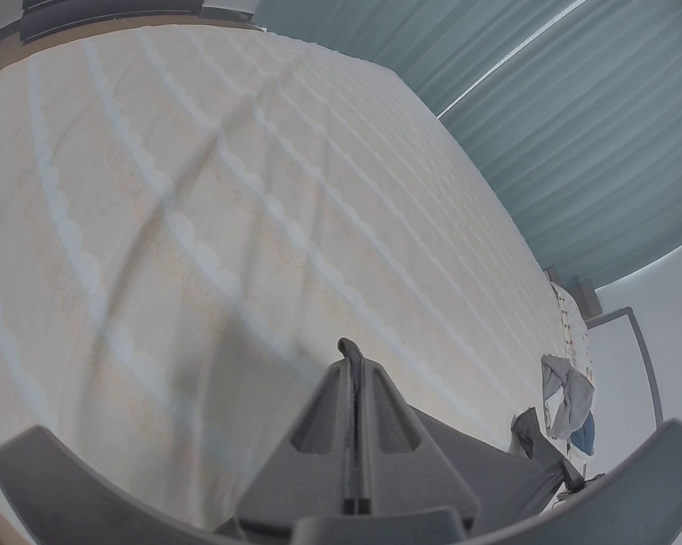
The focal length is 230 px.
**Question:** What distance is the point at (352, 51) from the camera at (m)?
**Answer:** Around 1.031 meters

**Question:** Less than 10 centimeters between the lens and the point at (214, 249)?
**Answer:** No

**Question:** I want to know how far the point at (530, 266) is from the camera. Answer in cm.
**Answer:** Around 82.6 centimeters

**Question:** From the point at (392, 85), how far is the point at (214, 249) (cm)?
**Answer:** Around 90.1 centimeters

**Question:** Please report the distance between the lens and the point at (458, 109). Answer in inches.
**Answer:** Around 38.4 inches

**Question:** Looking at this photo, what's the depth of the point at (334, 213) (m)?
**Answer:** Around 0.241 meters

